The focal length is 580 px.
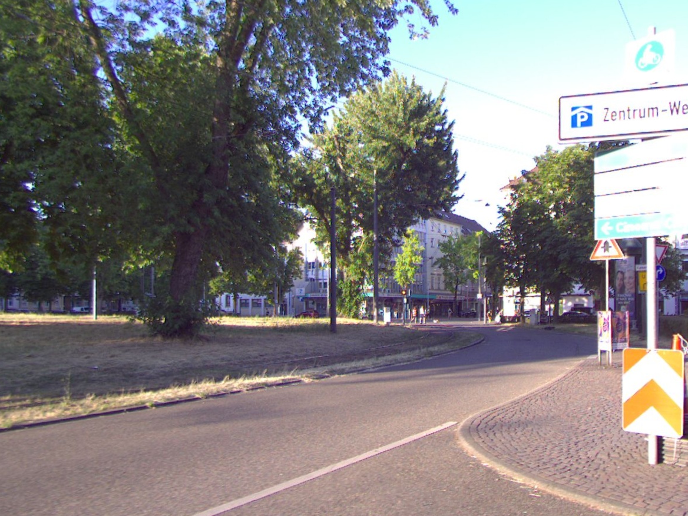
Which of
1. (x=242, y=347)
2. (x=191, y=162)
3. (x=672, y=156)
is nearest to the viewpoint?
(x=672, y=156)

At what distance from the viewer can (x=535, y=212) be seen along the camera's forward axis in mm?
44753

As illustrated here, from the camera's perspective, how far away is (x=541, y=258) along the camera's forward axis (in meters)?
44.3

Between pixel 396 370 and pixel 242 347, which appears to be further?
pixel 242 347

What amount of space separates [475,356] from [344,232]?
32302 mm

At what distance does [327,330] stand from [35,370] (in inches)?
602

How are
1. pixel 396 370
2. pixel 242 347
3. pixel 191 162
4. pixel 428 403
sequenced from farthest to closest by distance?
pixel 191 162 > pixel 242 347 > pixel 396 370 > pixel 428 403

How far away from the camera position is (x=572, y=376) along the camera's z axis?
426 inches

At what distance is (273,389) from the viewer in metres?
10.1

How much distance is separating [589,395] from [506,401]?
1.49 m

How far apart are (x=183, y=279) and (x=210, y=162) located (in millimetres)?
3743

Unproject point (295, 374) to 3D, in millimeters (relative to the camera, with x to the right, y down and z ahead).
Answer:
(-991, 2299, 11834)

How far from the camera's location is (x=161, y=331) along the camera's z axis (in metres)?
18.7

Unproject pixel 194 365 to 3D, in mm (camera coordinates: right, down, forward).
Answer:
(-3645, 2521, 14171)

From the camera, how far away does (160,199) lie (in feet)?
55.3

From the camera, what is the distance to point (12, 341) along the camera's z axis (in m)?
15.8

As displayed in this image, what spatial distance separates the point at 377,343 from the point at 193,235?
7728 mm

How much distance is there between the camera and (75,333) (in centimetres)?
1843

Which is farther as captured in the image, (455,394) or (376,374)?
(376,374)

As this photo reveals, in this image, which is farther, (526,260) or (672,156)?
(526,260)

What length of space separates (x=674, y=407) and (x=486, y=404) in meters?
3.12

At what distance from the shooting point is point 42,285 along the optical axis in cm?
7728

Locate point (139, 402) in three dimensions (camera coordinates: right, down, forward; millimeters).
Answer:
(-3055, 2084, 8705)
